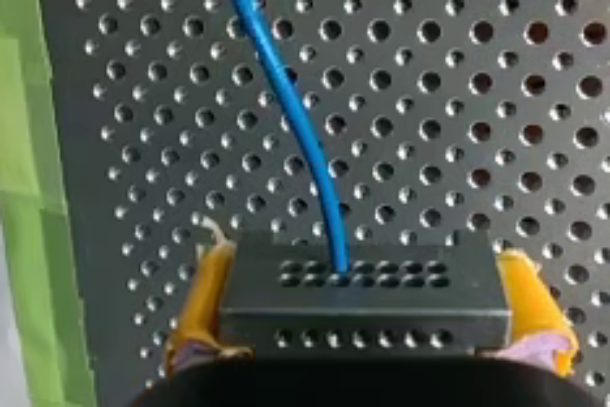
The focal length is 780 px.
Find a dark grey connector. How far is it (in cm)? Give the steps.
Location: (363, 288)
Opposite edges: (225, 294), (504, 294)
Apparent size = 504 - 225 = 279 px
Real size ~ 4.3 cm
Depth = focal length * real size / apparent size = 780 * 4.3 / 279 = 12.0 cm
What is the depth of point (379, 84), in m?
0.320
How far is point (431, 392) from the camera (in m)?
0.087
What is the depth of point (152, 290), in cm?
39.2
